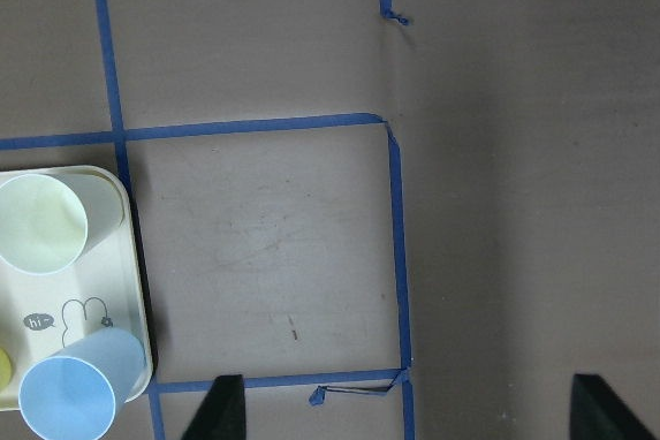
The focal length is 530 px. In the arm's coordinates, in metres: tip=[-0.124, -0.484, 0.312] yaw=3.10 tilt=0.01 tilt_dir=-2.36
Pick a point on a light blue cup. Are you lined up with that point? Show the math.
Light blue cup: pixel (73, 395)
Where the gripper would land: (385, 219)
Error right in the image ≈ -0.277 m
Error up in the image ≈ -0.144 m
Image right, in the arm's axes = (cos(yaw), sin(yaw)) = (cos(3.10), sin(3.10)) = (-0.999, 0.042)
Image up, in the arm's axes = (-sin(yaw), cos(yaw)) = (-0.042, -0.999)
Move = error right × image right + error up × image up = -0.277 × (-0.999, 0.042) + (-0.144) × (-0.042, -0.999) = (0.283, 0.132) m
New position = tip + move = (-0.124, -0.484) + (0.283, 0.132) = (0.159, -0.352) m
Length of the move = √(0.283² + 0.132²) = 0.312 m
Lined up (within 0.02 m)? 0.312 ≥ 0.02, so no
